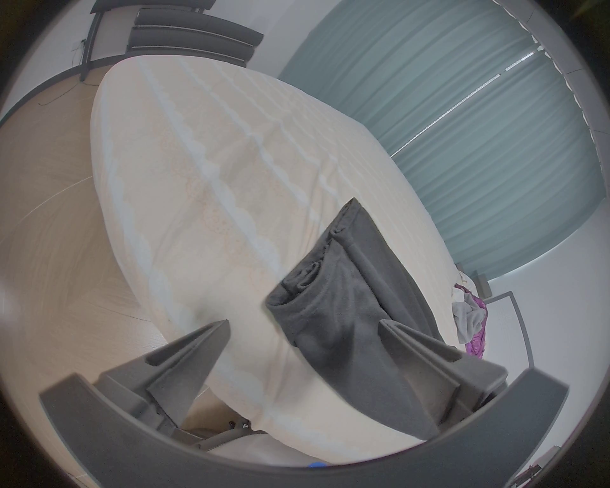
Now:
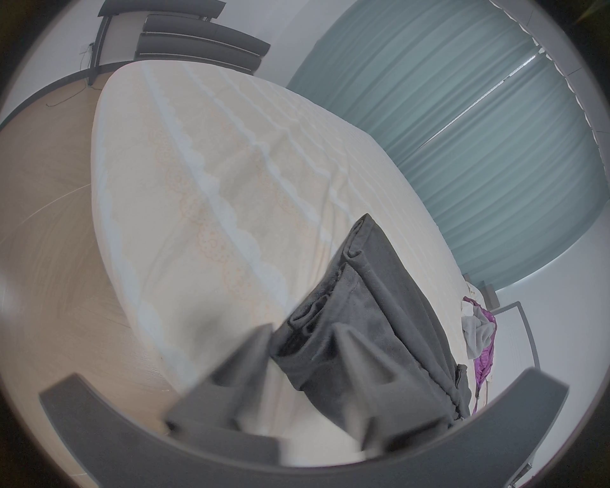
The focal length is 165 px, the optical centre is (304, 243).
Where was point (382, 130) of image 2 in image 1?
[376, 120]
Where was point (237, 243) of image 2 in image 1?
[236, 219]
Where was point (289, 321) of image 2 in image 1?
[282, 283]
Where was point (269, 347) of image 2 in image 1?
[264, 306]
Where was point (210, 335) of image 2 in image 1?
[214, 295]
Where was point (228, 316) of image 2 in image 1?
[229, 279]
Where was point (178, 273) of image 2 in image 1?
[186, 243]
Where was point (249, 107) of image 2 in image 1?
[244, 99]
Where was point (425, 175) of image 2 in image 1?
[418, 165]
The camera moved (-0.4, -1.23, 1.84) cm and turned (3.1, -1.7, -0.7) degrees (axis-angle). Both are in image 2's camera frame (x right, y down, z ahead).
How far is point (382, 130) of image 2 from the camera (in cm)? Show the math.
Match in image 1: (376, 120)
Lens distortion: too large to triangulate
Depth ≈ 126.8 cm
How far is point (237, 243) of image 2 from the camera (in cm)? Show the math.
Match in image 1: (236, 219)
Lens distortion: small
With the camera's turn undone = (236, 219) rotated by (-3.1, 1.7, 0.7) degrees = (242, 227)
Disparity in y = 227 − 243 = -16 px
Pixels from centre = 227 − 243 = -16 px
Depth = (focal length × move down − pixels from centre × move ahead) ÷ disparity = (165 × (-1.23) − (-16) × 1.84) ÷ (-16) = (-202.95 − (-29.44)) ÷ (-16) = -173.51 ÷ (-16) = 10.8 cm
